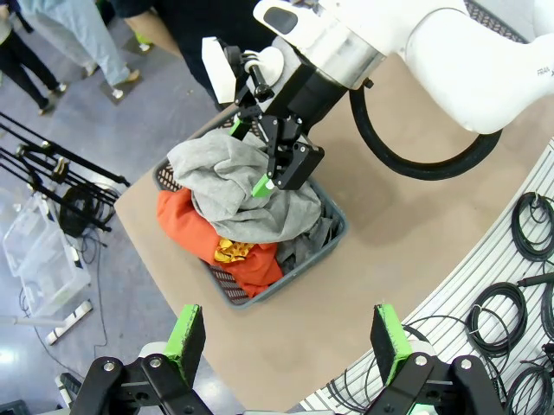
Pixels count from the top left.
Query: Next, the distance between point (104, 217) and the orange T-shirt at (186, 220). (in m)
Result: 1.595 m
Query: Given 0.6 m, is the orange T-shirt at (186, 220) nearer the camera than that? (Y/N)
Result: Y
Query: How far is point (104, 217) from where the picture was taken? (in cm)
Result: 173.7 cm
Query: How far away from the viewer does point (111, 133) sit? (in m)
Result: 1.894 m
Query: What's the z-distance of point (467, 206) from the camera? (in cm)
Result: 55.2 cm
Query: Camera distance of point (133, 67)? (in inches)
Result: 80.3 in
